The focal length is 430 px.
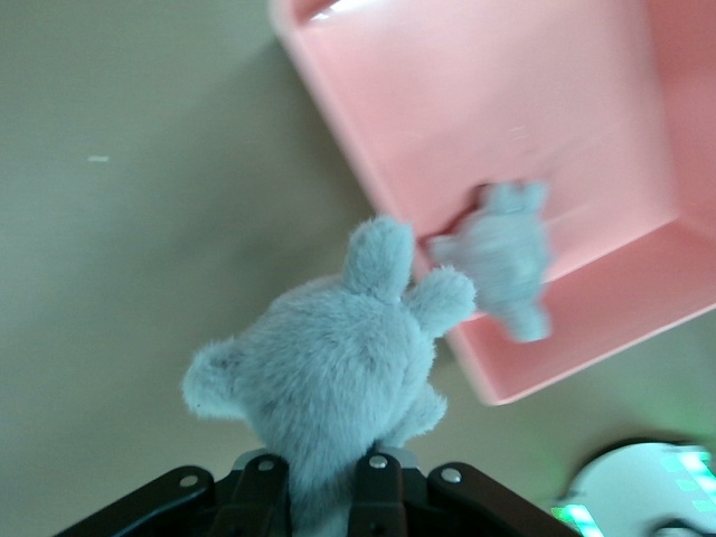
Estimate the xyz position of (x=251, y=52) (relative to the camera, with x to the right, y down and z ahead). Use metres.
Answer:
(-0.075, -0.150, 0.296)

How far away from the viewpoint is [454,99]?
0.329 m

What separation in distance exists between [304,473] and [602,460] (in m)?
0.555

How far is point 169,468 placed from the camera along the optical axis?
474 mm

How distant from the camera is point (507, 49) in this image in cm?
31.6

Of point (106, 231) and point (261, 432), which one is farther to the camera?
point (106, 231)

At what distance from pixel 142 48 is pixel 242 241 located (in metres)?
0.152

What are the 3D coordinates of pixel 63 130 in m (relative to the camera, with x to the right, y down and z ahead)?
(-0.213, -0.100, 0.307)

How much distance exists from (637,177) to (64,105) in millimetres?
457

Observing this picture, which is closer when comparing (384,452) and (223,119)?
(384,452)

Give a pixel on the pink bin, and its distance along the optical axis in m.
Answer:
(505, 101), 0.334 m

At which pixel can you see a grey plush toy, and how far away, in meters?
(326, 368), 0.126 meters

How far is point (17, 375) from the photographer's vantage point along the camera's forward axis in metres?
0.398

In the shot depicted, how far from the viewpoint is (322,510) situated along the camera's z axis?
0.369 ft

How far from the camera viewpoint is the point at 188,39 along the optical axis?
28.9 centimetres

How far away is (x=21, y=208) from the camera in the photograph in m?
0.329

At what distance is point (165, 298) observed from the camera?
1.239ft

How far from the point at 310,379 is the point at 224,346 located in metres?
0.039

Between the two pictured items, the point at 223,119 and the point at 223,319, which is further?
the point at 223,319
